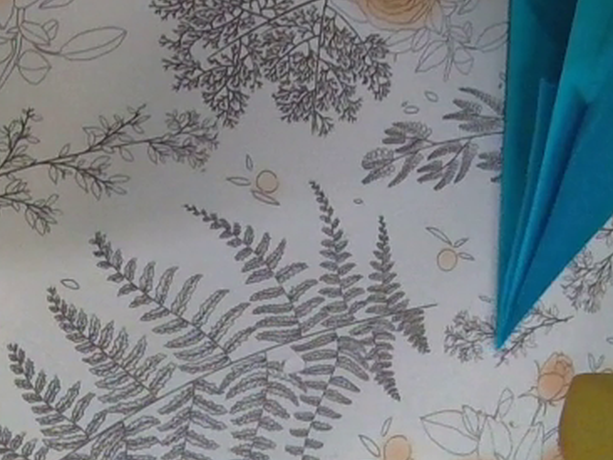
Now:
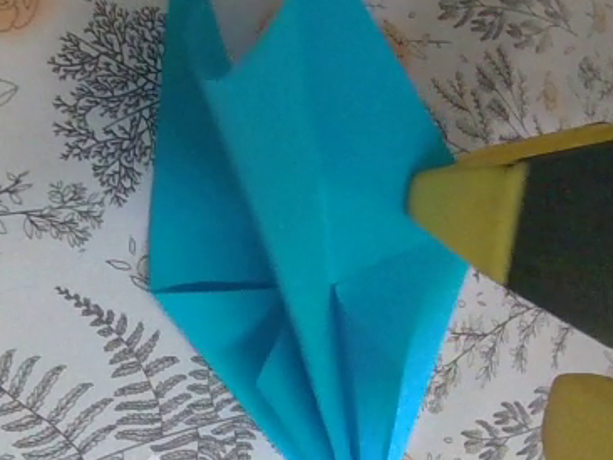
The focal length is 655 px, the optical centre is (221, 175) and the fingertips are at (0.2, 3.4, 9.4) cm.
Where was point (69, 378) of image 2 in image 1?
[207, 286]
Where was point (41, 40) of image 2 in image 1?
out of view
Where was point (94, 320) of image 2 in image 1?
[223, 232]
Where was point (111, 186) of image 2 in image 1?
[222, 110]
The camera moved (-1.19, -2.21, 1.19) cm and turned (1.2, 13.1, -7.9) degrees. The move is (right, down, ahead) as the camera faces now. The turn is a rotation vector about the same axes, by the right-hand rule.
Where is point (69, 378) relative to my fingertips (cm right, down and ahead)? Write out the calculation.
In image 1: (207, 286)
Lens distortion: small
Corrected for the turn = (207, 286) rotated by (-1.2, -13.1, 7.9) degrees = (37, 291)
Parallax in y = 291 - 378 = -87 px
Pixels from centre = 291 - 175 = 116 px
Depth = (focal length × move down - pixels from centre × move ahead) / parallax = (655 × (-2.21) - 116 × 1.19) / (-87) = (-1447.55 - 138.04) / (-87) = -1585.59 / (-87) = 18.2 cm
Right of the camera = (x - centre x) × depth / focal length = (69 - 221) × 18.2 / 655 = -4.2 cm
Down from the camera = (y - centre y) × depth / focal length = (378 - 175) × 18.2 / 655 = 5.6 cm
Offset = (right, down, depth) - fingertips = (-4.2, 5.6, 18.2) - (0.2, 3.4, 9.4) = (-4.4, 2.2, 8.8) cm
Between the fingers? no
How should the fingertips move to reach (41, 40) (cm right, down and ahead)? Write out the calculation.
In image 1: out of view, so can't triangulate
Depth by eye ≈ 17.9 cm
Right of the camera = (x - centre x) × depth / focal length = (41 - 221) × 17.9 / 655 = -4.9 cm
Down from the camera = (y - centre y) × depth / focal length = (40 - 175) × 17.9 / 655 = -3.7 cm
Offset = (right, down, depth) - fingertips = (-4.9, -3.7, 17.9) - (0.2, 3.4, 9.4) = (-5.1, -7.1, 8.5) cm
Between the fingers? no
